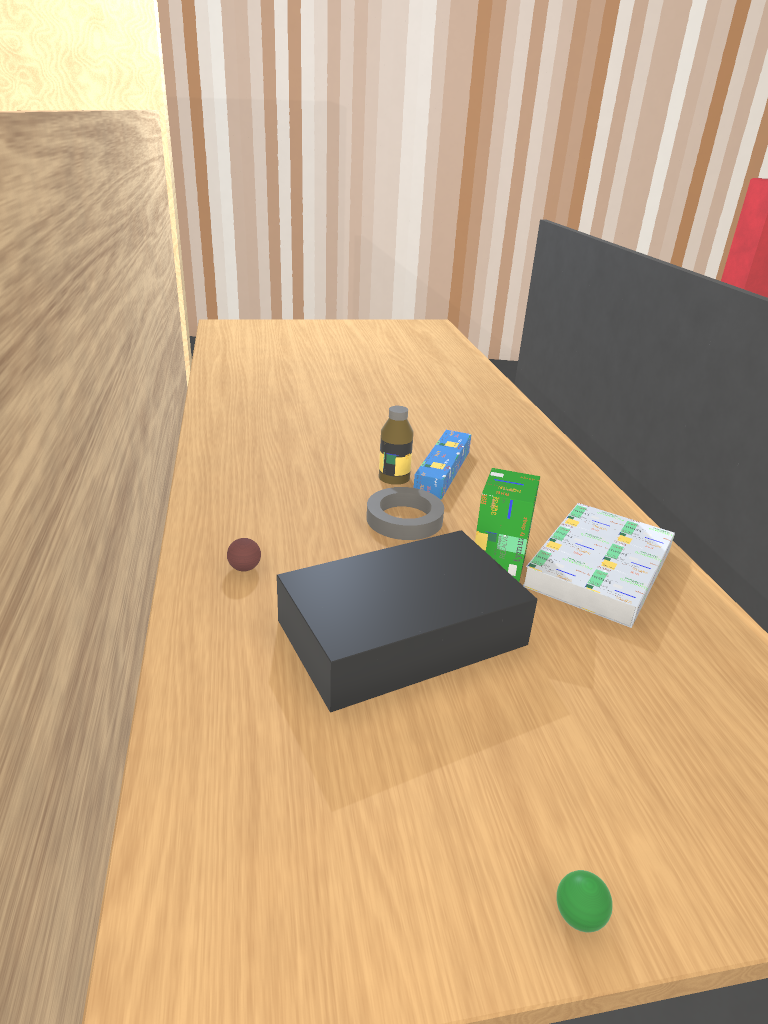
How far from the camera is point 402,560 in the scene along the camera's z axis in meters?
0.78

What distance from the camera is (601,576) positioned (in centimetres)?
83.7

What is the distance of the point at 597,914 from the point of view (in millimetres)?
476

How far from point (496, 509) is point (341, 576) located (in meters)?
0.21

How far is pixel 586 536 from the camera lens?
3.011ft

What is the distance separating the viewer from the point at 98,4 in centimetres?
159.5

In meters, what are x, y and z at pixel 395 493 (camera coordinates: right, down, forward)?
(0.017, -0.028, 1.012)

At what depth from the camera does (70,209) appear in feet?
2.36

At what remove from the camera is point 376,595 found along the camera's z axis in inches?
28.44

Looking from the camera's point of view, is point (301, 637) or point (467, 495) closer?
point (301, 637)

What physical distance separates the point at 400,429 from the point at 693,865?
0.69 metres

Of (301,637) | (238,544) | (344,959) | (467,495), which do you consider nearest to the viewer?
(344,959)

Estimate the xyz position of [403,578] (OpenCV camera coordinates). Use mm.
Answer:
(22, 74, 752)

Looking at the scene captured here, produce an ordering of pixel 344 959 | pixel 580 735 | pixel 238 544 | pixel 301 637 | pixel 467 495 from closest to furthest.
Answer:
1. pixel 344 959
2. pixel 580 735
3. pixel 301 637
4. pixel 238 544
5. pixel 467 495

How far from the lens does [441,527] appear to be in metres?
0.98

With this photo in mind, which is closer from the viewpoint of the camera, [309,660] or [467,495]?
[309,660]

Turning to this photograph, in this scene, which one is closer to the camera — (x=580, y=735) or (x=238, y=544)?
(x=580, y=735)

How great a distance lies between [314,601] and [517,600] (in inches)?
8.60

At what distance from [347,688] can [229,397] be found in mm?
874

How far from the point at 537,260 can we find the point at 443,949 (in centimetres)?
185.1

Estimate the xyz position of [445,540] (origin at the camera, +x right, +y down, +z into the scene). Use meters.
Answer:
(0.075, 0.035, 0.824)

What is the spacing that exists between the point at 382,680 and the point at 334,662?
2.73 inches

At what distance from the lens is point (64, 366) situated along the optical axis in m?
0.66
